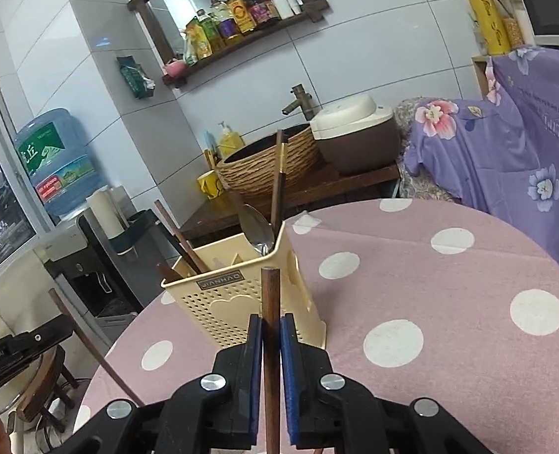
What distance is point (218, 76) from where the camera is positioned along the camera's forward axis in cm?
118.5

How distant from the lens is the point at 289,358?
3.47 inches

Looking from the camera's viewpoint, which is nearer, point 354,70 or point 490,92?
point 490,92

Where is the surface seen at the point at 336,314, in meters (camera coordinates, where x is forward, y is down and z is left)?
(0.385, 0.115, -0.076)

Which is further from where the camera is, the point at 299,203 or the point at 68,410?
the point at 299,203

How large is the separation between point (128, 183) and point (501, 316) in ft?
3.882

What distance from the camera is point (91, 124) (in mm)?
964

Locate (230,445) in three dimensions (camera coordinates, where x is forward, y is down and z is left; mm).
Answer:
(60, 53, 12)

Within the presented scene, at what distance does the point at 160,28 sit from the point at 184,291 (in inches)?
52.17

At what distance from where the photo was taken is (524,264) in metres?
0.295

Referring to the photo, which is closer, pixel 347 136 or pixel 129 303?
pixel 347 136

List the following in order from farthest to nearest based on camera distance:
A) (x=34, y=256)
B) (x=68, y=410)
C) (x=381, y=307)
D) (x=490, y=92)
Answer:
(x=34, y=256)
(x=490, y=92)
(x=68, y=410)
(x=381, y=307)

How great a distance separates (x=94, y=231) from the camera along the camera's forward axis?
89.4 centimetres

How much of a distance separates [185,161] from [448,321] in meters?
1.172

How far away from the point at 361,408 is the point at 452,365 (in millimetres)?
252

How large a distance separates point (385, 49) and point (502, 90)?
0.481m

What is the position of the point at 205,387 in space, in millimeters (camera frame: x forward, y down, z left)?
(69, 42, 19)

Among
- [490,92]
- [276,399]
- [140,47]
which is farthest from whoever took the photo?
[140,47]

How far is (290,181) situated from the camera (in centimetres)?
93.9

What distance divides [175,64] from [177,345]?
3.682 ft

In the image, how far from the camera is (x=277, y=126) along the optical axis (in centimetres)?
125.1

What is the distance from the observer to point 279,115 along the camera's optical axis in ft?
4.020

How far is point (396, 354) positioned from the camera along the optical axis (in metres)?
0.289
